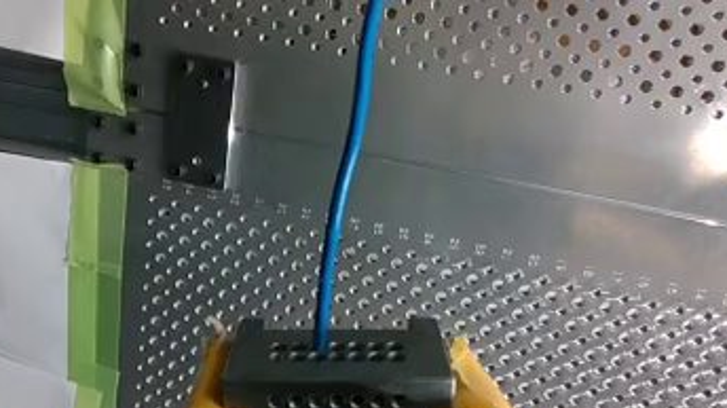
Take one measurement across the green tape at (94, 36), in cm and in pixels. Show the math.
Real span ≈ 4.6 cm
Opposite edges: (64, 56), (121, 58)
Span in pixels = sqrt((121 - 64)^2 + (58 - 56)^2) = 57 px
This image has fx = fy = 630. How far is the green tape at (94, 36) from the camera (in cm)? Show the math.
Depth = focal length * real span / span in pixels = 630 * 4.6 / 57 = 50.8 cm
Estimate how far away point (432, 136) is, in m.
0.472
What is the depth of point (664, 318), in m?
0.479
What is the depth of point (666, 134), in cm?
43.9
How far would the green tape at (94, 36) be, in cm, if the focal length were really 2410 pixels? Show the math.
Depth = focal length * real span / span in pixels = 2410 * 4.6 / 57 = 194.5 cm
